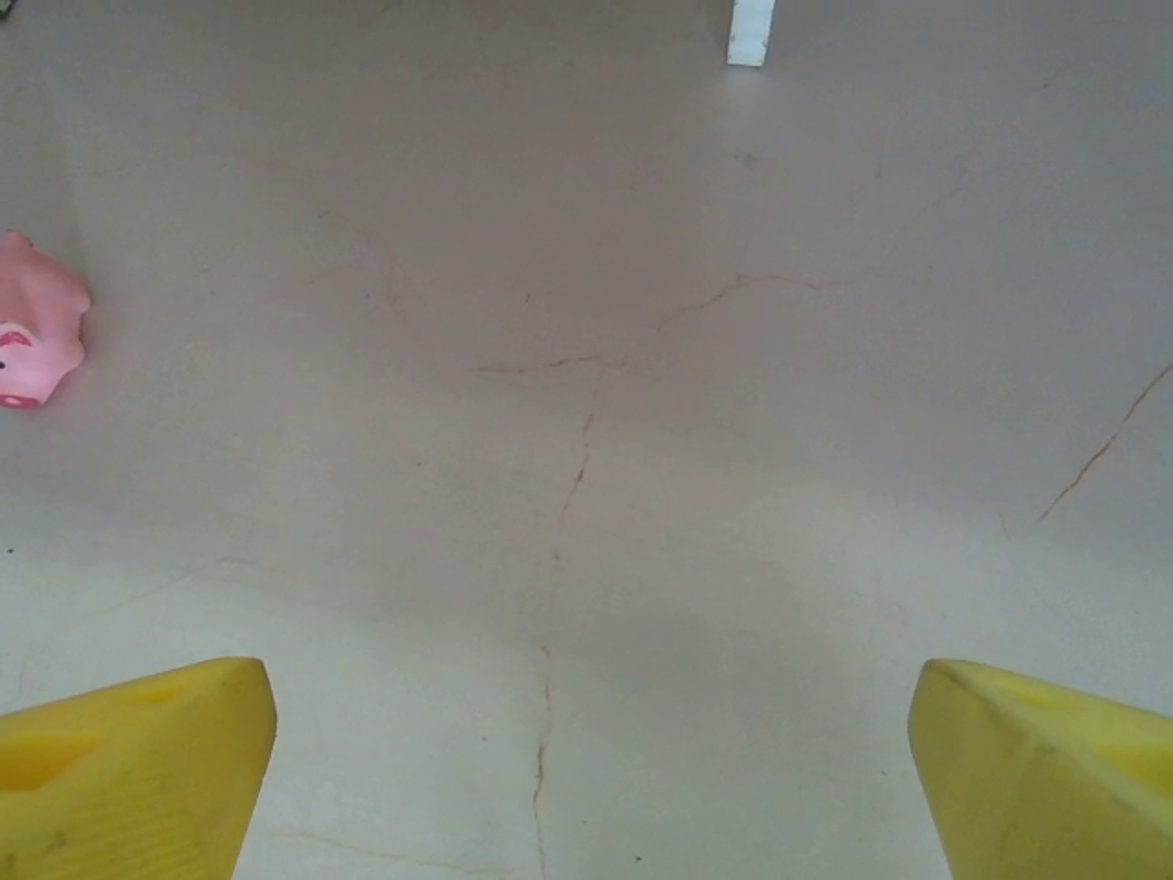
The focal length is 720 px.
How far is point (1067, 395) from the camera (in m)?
0.196
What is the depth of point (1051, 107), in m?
0.221
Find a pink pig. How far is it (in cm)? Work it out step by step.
Position in the image: (43, 297)
Edges: (45, 257), (45, 400)
Span in the image = 400 - 257 = 143 px
True span ≈ 4.3 cm
Depth = focal length * true span / span in the image = 720 * 4.3 / 143 = 21.7 cm
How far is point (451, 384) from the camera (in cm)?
21.2
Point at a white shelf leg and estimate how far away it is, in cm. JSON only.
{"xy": [752, 44], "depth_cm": 22.5}
